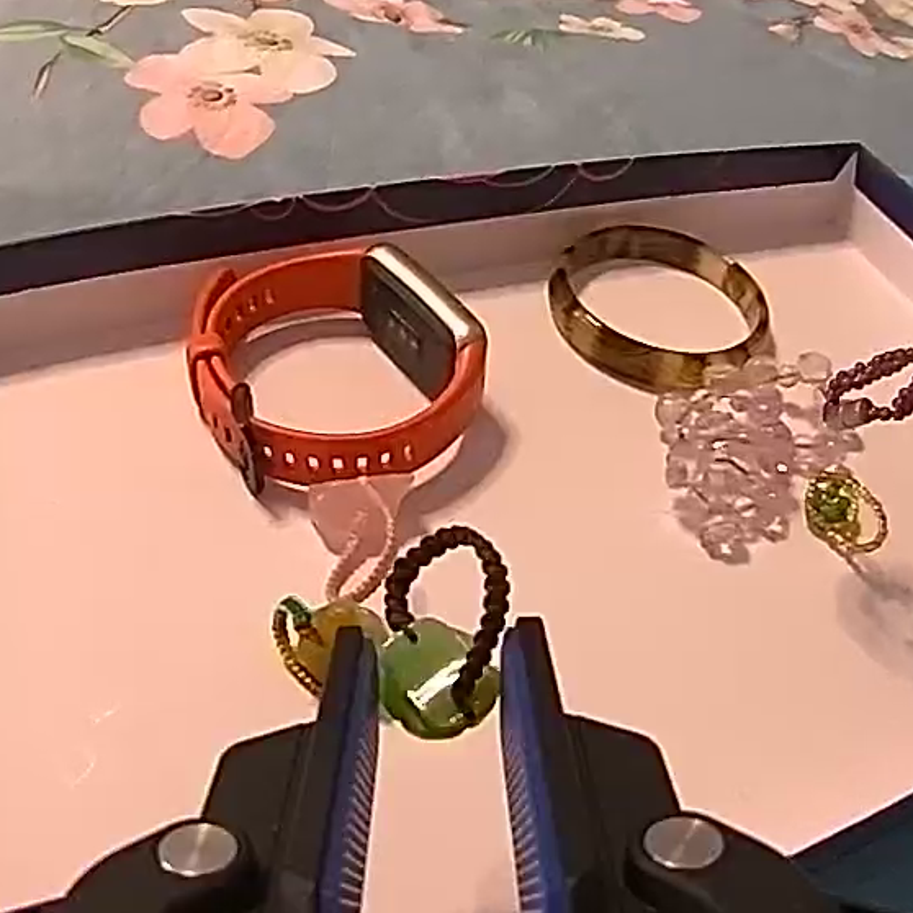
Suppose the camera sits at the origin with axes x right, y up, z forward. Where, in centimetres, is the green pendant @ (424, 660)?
(-0.1, -3.4, 12.7)
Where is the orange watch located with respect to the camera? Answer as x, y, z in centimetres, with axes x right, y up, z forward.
(-0.6, 2.0, 23.6)
